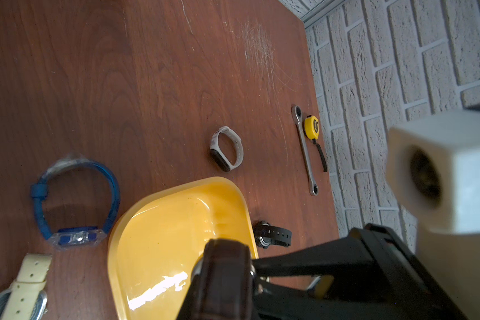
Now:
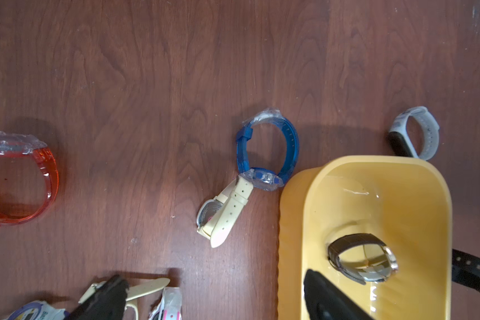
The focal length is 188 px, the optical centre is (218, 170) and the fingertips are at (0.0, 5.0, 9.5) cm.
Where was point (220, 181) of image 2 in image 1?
[18, 258]
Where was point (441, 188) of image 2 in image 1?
[239, 194]
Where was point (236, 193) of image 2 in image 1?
[20, 283]
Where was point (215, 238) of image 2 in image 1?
out of view
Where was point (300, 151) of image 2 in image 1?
[121, 190]
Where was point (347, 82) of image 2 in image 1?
[165, 111]
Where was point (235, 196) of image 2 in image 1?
[18, 287]
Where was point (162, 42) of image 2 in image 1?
out of view
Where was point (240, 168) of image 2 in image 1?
[43, 235]
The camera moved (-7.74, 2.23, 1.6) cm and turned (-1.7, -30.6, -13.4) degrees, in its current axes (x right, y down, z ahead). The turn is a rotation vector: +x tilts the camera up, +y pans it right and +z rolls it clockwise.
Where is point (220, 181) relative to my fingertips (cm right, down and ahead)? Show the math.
Match in image 1: (18, 258)
Lens distortion: small
Corrected for the turn = (18, 258) rotated by (1.7, 30.6, 13.4) degrees = (155, 202)
Shift in x = 155 - 220 = -65 px
Pixels from centre = 155 - 218 = -63 px
Depth = (focal length * move right - pixels from centre * move ahead) / shift = (188 * (-7.74) - (-63) * 1.6) / (-65) = (-1455.12 - (-100.8)) / (-65) = -1354.32 / (-65) = 20.8 cm
Right of the camera = (x - centre x) * depth / focal length = (220 - 218) * 20.8 / 188 = 0.2 cm
Down from the camera = (y - centre y) * depth / focal length = (181 - 170) * 20.8 / 188 = 1.2 cm
Offset = (right, down, depth) - fingertips = (0.2, 1.2, 20.8) - (0.0, 5.0, 9.5) = (0.2, -3.8, 11.3) cm
Is that point where the fingertips would close? no
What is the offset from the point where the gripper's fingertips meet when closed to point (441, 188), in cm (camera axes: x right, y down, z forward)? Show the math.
Match in image 1: (239, 194)
Lens distortion: small
Corrected for the turn = (239, 194) rotated by (1.7, 30.6, 13.4) degrees = (350, 212)
Shift in x = 350 - 441 = -91 px
Pixels from centre = 350 - 218 = 132 px
Depth = (focal length * move right - pixels from centre * move ahead) / shift = (188 * (-7.74) - 132 * 1.6) / (-91) = (-1455.12 - 211.2) / (-91) = -1666.32 / (-91) = 18.3 cm
Right of the camera: about 21.8 cm
Down from the camera: about 1.6 cm
Offset = (right, down, depth) - fingertips = (21.8, 1.6, 18.3) - (0.0, 5.0, 9.5) = (21.8, -3.4, 8.8) cm
Is that point where the fingertips would close? no
